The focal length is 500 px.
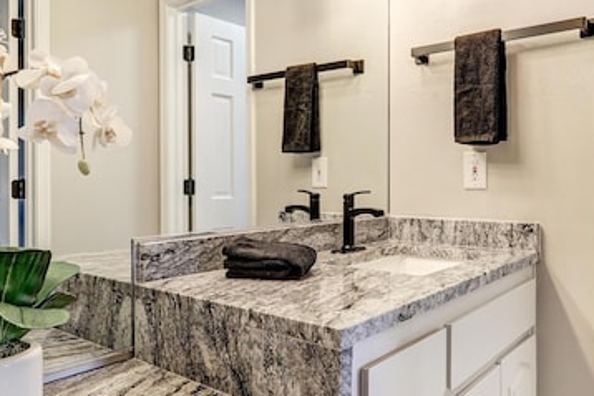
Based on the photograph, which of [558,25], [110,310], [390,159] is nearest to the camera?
[110,310]

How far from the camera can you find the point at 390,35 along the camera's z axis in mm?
1821

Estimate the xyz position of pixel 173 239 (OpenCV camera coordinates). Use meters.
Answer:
(-0.27, 0.09, 1.18)

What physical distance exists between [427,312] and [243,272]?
1.41 feet

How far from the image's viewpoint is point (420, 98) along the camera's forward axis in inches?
69.4

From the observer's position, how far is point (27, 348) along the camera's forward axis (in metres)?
0.81

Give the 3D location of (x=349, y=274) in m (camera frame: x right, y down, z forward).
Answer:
(0.14, 0.19, 1.25)

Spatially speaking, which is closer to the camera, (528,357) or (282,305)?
(282,305)

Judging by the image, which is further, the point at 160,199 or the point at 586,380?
the point at 586,380

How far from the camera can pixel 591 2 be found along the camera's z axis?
1359 mm

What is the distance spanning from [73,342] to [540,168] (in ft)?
4.42

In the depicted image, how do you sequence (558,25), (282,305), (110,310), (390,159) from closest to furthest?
(282,305)
(110,310)
(558,25)
(390,159)

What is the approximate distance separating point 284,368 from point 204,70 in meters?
0.77

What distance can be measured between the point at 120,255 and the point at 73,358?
0.70 ft

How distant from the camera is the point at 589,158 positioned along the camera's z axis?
1378mm

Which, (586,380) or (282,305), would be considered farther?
(586,380)

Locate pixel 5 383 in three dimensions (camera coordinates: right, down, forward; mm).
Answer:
(-386, 250, 747)

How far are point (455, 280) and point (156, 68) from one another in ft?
2.67

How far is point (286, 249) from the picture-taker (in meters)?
1.22

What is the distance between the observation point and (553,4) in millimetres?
1433

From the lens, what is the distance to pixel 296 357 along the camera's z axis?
82cm

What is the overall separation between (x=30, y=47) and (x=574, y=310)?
155cm

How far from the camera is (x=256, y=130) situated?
142 centimetres
